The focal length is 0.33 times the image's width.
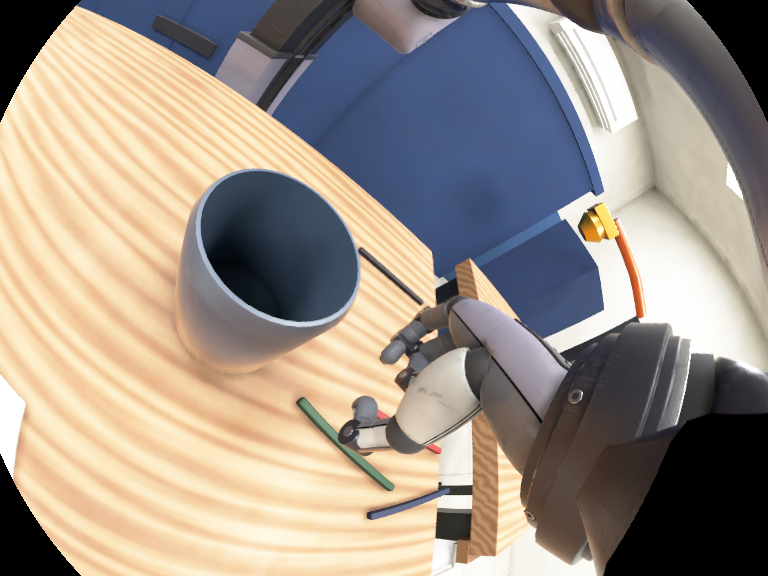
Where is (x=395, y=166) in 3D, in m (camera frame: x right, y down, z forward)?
(0.055, -0.577, 1.102)

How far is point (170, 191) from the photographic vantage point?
159 mm

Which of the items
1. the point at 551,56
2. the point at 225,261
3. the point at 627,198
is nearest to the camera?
the point at 225,261

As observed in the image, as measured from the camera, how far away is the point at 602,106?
4.289ft

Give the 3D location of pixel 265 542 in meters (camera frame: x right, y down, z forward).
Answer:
(-0.083, 0.178, 0.096)

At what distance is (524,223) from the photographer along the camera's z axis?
1248 mm

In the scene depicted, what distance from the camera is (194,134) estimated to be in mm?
194

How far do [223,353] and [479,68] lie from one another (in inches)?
47.28

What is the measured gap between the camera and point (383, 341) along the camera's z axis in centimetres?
28.6

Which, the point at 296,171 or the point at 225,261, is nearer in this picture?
the point at 225,261

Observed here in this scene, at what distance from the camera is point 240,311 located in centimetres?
8.0

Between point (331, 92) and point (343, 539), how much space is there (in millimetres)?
1281

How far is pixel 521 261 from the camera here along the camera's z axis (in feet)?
4.14

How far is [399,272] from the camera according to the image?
38.0cm

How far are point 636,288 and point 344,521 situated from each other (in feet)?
3.73

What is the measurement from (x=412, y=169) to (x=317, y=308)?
3.696 feet

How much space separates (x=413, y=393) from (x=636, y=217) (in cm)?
392.3

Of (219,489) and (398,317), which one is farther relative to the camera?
(398,317)

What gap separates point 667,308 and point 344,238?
3188 millimetres

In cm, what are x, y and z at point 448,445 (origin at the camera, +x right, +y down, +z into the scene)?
(43.0, 105.0, 141.7)

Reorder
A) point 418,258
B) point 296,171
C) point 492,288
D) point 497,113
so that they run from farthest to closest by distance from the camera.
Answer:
point 497,113
point 492,288
point 418,258
point 296,171

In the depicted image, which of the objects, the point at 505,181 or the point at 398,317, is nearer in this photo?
the point at 398,317

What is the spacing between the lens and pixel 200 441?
0.364ft
